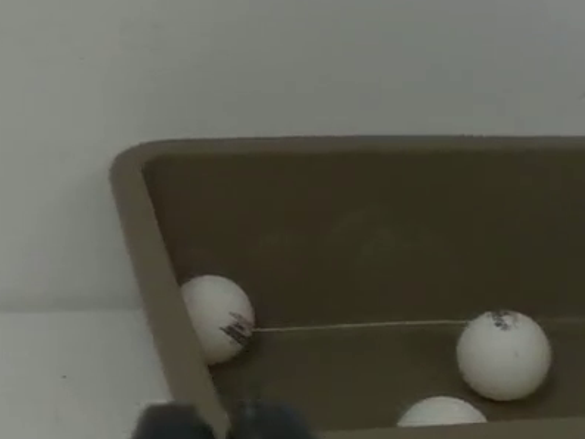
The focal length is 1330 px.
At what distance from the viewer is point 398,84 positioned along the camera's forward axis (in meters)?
0.608

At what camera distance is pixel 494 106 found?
627 millimetres

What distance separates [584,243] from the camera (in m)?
0.648

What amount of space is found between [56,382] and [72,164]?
9.6cm

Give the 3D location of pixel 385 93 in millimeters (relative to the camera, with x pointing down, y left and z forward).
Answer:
(-58, -42, 608)

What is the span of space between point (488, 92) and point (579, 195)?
2.60 inches

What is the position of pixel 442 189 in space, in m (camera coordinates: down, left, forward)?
(-0.014, -0.068, 0.614)

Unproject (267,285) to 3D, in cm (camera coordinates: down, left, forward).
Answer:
(3.0, 1.2, 60.9)

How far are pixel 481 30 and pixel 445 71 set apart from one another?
2.4 centimetres

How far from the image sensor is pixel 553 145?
623mm

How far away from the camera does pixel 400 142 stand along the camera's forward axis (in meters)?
0.604

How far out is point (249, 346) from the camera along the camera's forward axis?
605mm

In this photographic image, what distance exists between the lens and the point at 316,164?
59.0 centimetres

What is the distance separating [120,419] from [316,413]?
0.083 m

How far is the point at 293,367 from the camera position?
1.961ft

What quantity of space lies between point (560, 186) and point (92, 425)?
244mm

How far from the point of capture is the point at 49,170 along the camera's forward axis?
58.4 cm
